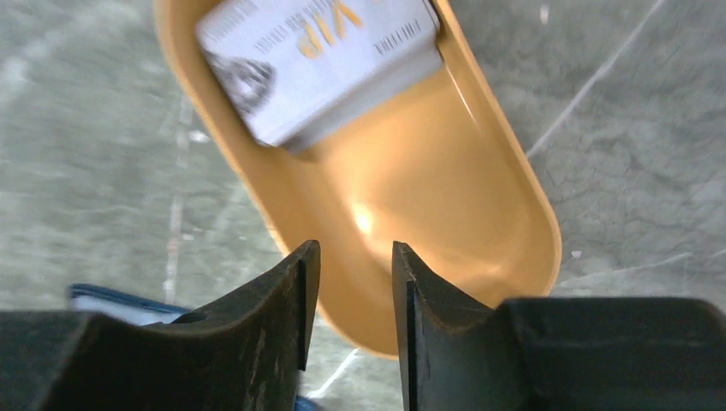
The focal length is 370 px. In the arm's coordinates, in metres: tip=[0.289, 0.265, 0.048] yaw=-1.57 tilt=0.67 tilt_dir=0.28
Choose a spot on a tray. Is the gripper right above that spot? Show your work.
Tray: at (419, 179)
Going straight down, the gripper lands at: (375, 223)
Offset right in the picture: about 0.022 m
Offset up in the picture: about 0.023 m
Picture right, in the arm's axes = (cos(yaw), sin(yaw)) = (cos(-1.57), sin(-1.57)) = (0.001, -1.000)
Picture up, in the arm's axes = (-sin(yaw), cos(yaw)) = (1.000, 0.001)
Move = offset right * picture right + offset up * picture up = 0.022 * (0.001, -1.000) + 0.023 * (1.000, 0.001) = (0.023, -0.022) m
New position = tip + move = (0.289, 0.265) + (0.023, -0.022) = (0.312, 0.243) m
Distance to move = sqrt(0.023^2 + (-0.022)^2) = 0.032 m
Lined up (within 0.02 m)? 0.032 >= 0.02, so no
